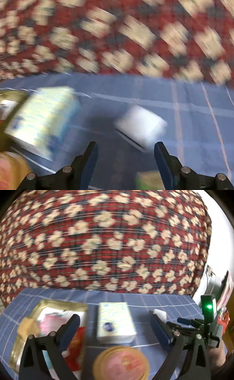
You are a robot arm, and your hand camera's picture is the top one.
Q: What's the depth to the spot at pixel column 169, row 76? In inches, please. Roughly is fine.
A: 13 inches
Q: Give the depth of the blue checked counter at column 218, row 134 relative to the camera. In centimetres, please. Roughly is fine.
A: 19 centimetres
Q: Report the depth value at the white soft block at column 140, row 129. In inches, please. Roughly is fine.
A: 7 inches
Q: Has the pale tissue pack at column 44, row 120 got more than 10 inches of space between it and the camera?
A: no
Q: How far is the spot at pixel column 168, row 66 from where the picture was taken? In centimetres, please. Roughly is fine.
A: 31 centimetres
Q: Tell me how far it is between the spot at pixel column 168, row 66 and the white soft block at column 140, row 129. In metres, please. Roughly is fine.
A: 0.20 metres
